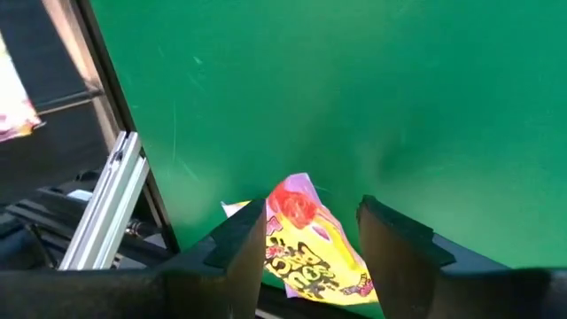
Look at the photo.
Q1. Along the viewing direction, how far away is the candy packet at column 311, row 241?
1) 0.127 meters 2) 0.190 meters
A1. 1)

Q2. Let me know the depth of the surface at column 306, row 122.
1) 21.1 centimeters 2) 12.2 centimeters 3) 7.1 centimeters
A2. 2)

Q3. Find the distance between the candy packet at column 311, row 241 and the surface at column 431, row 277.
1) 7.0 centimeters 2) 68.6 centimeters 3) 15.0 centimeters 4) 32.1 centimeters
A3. 1)

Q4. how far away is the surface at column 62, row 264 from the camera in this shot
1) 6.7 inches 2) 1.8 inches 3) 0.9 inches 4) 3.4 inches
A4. 1)

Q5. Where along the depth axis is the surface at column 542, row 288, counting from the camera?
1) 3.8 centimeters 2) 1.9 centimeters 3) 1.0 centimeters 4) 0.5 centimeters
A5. 1)

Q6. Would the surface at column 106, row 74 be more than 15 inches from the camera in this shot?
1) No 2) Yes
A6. 1)

